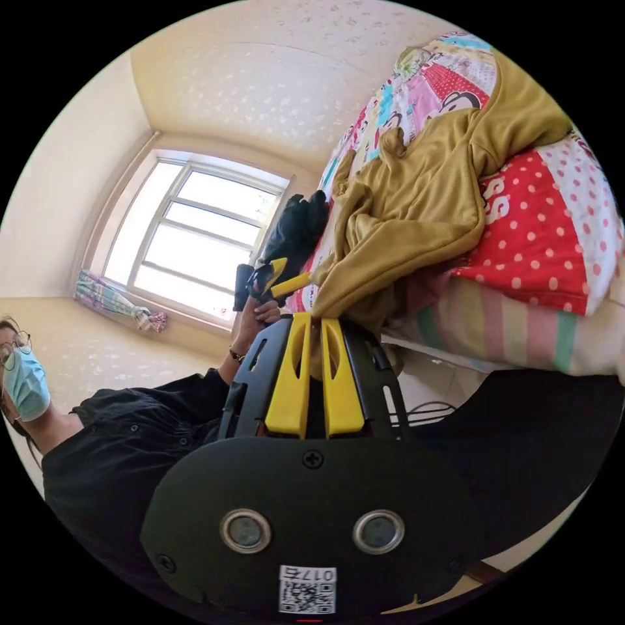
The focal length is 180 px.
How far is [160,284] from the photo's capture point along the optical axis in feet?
5.062

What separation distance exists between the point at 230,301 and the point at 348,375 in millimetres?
1917

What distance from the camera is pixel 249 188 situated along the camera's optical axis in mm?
1739

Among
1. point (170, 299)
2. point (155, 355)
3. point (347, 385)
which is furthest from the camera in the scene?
point (170, 299)

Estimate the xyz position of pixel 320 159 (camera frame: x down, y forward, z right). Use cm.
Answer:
(-167.7, 149.2, 7.5)

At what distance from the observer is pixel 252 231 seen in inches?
70.00

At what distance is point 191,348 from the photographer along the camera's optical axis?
1.522m

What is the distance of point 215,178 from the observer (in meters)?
1.613

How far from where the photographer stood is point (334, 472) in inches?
1.60

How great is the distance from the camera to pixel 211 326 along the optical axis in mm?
1586

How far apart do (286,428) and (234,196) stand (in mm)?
2347

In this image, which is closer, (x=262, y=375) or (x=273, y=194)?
(x=262, y=375)

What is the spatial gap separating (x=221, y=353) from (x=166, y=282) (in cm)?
98.8

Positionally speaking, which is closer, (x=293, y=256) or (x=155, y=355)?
(x=293, y=256)

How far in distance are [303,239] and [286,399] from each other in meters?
0.698

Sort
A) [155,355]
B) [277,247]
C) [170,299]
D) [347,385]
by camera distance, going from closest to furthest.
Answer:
[347,385] < [277,247] < [155,355] < [170,299]

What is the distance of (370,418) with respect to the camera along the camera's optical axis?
6.0 cm

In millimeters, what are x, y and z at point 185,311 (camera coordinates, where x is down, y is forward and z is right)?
(-73, 1608, -1310)

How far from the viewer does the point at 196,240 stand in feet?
5.326

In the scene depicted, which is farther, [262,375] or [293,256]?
[293,256]

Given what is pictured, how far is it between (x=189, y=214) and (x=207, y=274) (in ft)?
2.513

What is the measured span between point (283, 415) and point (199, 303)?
2.004 metres

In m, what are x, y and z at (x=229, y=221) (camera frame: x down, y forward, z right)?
(-1.050, 1.700, -0.912)
